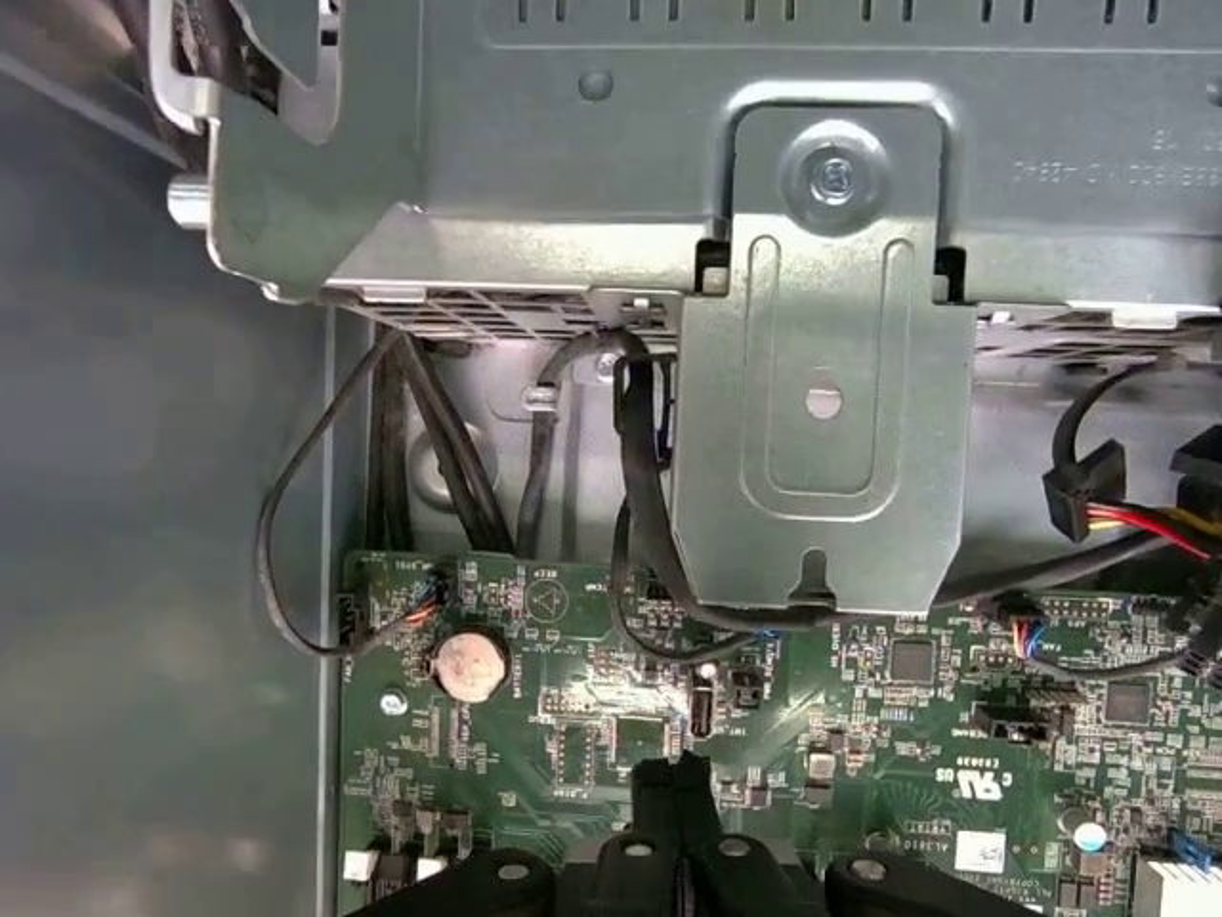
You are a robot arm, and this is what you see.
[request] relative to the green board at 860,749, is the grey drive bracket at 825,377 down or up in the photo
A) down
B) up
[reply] B) up
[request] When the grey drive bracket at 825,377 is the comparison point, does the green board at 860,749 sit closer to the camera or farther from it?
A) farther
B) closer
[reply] A) farther
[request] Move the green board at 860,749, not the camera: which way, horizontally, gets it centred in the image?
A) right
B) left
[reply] B) left
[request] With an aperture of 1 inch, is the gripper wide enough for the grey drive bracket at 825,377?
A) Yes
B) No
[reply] B) No
